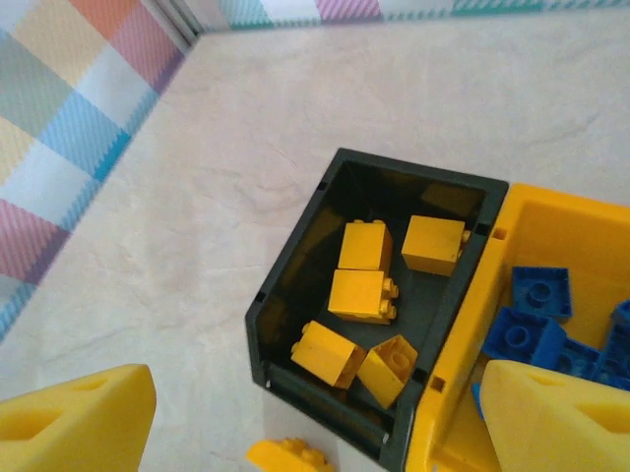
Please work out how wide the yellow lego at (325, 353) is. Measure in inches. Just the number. 1.3
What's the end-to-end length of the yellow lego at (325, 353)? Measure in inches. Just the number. 1.8
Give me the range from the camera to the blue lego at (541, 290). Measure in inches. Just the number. 9.6
